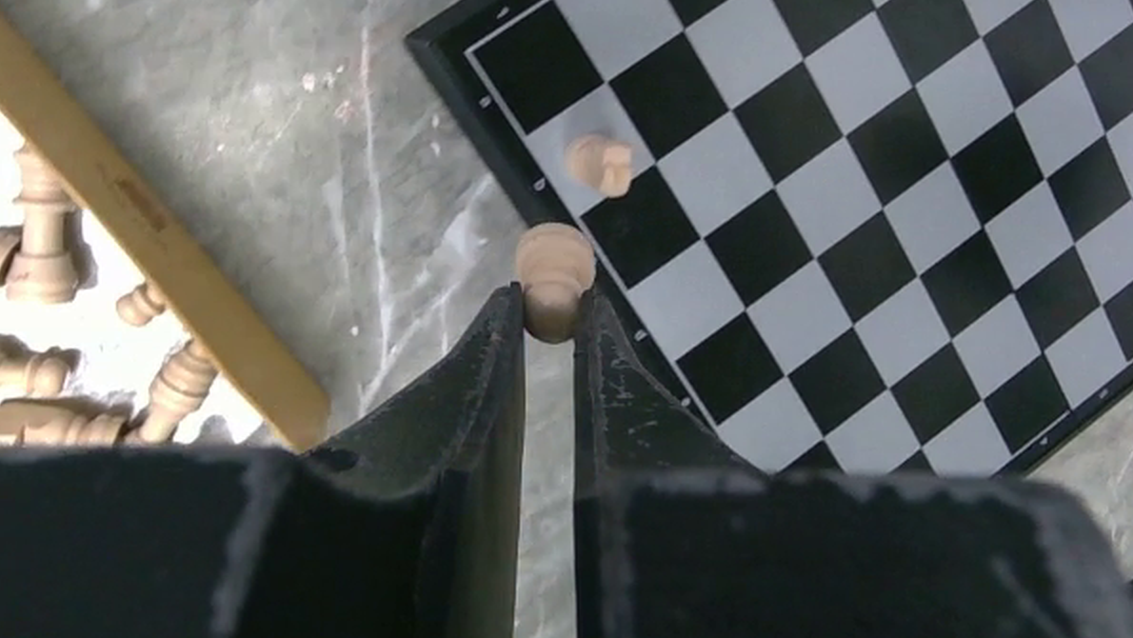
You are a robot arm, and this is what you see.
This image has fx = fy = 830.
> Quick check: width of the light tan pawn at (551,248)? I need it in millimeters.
14 millimeters
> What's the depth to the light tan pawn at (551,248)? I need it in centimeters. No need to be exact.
16 centimeters
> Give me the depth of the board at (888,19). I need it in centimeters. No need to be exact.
29 centimeters
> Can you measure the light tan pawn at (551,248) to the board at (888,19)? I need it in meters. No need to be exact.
0.18 meters
